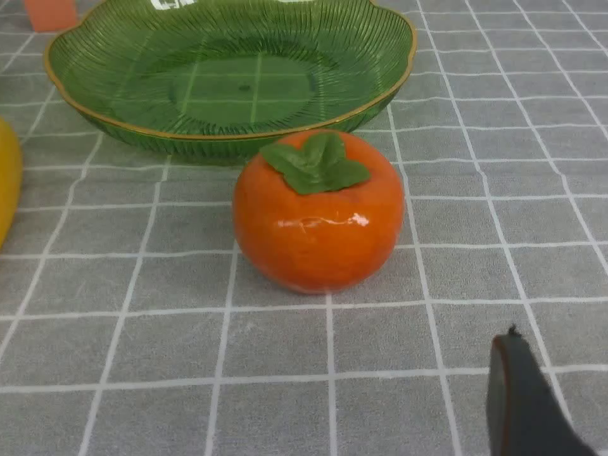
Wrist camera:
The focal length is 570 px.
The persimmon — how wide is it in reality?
To grasp the persimmon, the gripper must open about 8 cm.
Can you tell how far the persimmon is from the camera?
The persimmon is at a depth of 24 cm.
